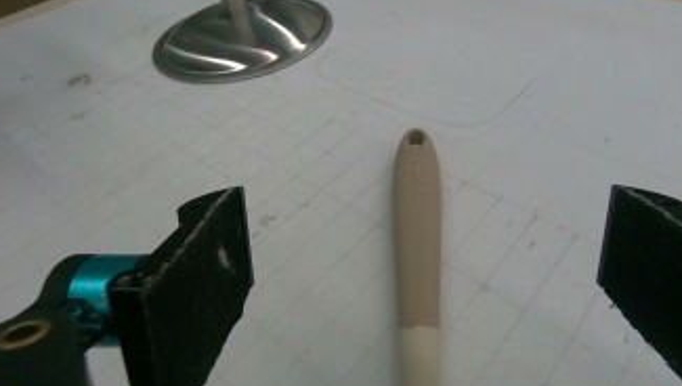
Of pixel column 263, row 3 and pixel column 382, row 298, the one farther from the camera is pixel column 263, row 3.
The distance between the lens and pixel column 59, row 210 is 263 mm.
From the viewpoint of this photo, pixel column 66, row 57 is 405 mm away.
Measured from the camera, the farther of pixel column 510, row 368 and pixel column 582, row 131 is pixel column 582, row 131.
From the lens, pixel column 592, row 296 is about 176 mm away.
A string stretched from pixel column 582, row 131 to pixel column 263, row 3 would measure 296 mm.
